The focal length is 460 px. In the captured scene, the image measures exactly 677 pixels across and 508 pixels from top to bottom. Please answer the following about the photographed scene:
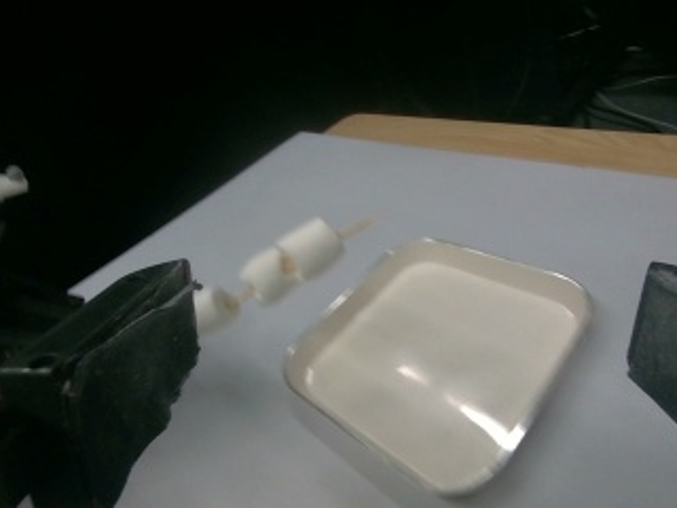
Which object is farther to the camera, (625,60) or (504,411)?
(625,60)

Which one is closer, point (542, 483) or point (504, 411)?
point (542, 483)

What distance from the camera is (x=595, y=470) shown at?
200mm

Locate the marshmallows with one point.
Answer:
(288, 259)

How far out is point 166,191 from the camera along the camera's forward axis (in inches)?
43.29

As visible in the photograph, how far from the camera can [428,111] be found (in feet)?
5.29

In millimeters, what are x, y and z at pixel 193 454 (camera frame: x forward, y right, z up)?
(289, -89, -124)

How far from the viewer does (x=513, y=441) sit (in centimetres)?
22.2

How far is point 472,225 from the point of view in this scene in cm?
36.8

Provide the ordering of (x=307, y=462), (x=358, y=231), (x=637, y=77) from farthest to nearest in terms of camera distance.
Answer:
(x=637, y=77), (x=358, y=231), (x=307, y=462)

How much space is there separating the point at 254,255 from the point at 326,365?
0.578ft

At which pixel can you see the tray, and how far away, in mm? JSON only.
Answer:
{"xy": [551, 291], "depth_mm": 276}

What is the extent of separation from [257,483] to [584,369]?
7.49 inches

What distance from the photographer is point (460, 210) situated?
15.30 inches

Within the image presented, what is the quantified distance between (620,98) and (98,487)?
211.8 centimetres

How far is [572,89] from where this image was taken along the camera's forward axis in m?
1.64

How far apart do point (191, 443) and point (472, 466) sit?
0.580ft

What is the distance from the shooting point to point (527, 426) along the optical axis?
0.731 ft

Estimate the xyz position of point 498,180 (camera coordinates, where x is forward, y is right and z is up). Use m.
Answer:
(0.404, 0.143, 0.065)
